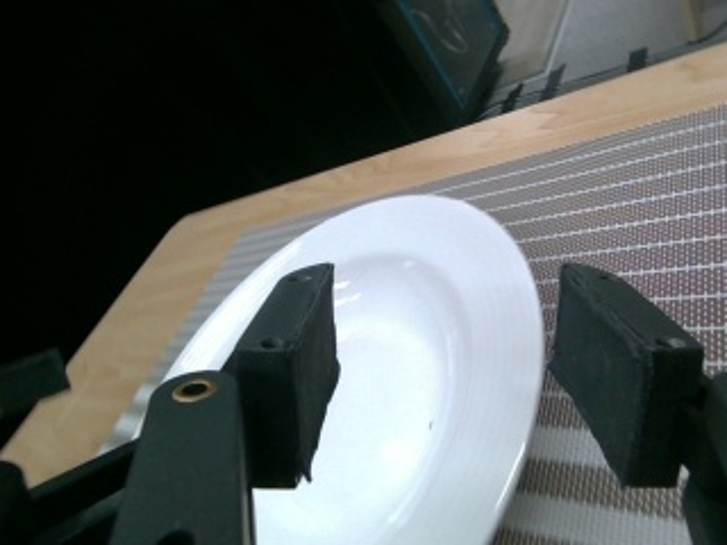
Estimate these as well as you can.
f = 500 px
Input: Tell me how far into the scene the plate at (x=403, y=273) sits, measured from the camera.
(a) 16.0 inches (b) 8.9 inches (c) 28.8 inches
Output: b
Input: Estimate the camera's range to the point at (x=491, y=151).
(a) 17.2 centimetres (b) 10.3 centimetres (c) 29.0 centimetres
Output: c
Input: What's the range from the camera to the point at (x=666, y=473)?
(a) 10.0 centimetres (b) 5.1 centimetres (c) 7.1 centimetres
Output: c
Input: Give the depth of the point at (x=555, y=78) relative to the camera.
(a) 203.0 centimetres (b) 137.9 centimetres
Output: b
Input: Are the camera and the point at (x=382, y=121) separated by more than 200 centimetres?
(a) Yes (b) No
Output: b
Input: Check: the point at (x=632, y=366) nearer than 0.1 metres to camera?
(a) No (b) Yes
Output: b
